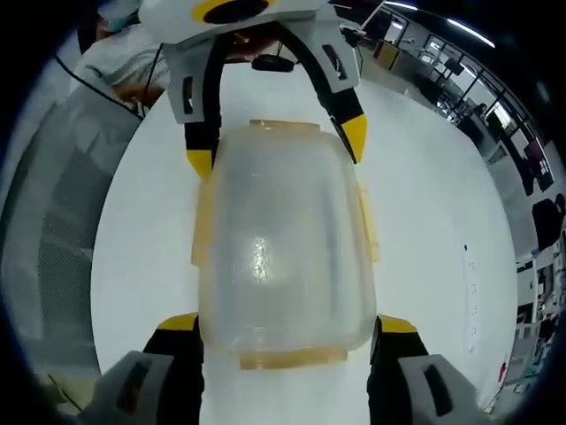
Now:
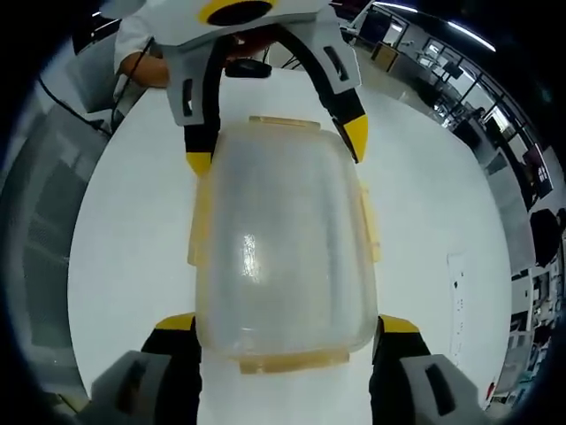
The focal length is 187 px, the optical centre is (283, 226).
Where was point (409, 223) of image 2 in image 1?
[420, 191]
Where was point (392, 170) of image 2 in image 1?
[402, 149]
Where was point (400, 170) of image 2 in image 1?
[409, 150]
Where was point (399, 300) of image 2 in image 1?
[420, 251]
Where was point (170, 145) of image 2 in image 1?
hidden
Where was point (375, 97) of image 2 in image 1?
[383, 92]
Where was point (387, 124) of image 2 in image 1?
[395, 114]
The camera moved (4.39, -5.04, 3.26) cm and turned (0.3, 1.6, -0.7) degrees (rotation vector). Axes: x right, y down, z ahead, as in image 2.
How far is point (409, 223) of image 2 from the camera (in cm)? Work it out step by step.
In image 1: (420, 191)
Lens distortion: too large to triangulate
Depth by eye ≈ 21.7 cm
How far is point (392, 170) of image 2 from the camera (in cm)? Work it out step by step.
In image 1: (402, 149)
Lens distortion: too large to triangulate
Depth by eye ≈ 24.7 cm
